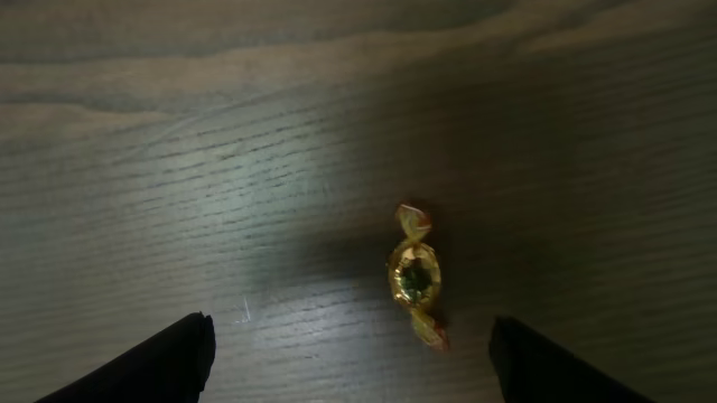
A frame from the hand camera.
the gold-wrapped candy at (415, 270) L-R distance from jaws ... right 21 mm
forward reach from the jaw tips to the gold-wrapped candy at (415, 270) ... 37 mm
